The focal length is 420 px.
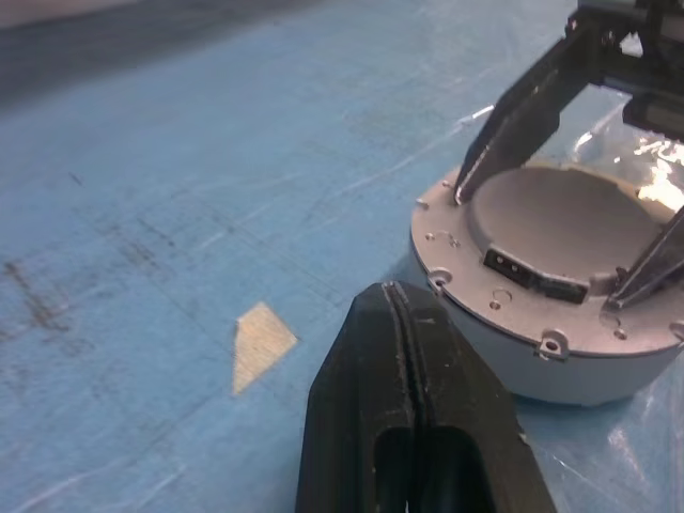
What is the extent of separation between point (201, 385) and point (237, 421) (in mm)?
19

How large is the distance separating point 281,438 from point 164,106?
0.256 metres

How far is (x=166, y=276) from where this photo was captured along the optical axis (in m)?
0.179

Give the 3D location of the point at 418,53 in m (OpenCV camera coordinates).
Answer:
(0.063, -0.172, 0.351)

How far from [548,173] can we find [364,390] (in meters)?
0.120

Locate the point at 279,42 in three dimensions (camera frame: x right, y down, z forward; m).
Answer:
(-0.057, -0.195, 0.376)

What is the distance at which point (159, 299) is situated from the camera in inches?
6.71

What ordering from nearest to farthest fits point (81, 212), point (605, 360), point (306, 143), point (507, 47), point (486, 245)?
point (605, 360)
point (486, 245)
point (81, 212)
point (306, 143)
point (507, 47)

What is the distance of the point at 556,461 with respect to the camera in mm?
127

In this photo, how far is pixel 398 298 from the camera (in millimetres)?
86

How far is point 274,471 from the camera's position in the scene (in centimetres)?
12.4

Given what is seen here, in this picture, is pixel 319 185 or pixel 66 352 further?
pixel 319 185

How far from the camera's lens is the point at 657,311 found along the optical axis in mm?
115

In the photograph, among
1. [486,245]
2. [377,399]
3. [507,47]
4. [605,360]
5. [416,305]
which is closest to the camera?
[377,399]

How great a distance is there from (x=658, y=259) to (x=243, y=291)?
0.139 m

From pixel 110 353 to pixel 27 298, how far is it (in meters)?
0.054

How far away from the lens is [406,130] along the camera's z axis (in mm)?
258

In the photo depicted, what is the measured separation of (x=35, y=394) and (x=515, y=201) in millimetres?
175

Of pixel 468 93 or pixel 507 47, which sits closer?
pixel 468 93

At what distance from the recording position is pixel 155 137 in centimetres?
26.6

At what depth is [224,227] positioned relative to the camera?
7.89 inches

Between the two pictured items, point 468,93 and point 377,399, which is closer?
point 377,399

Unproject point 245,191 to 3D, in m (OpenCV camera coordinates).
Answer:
(-0.050, -0.035, 0.219)
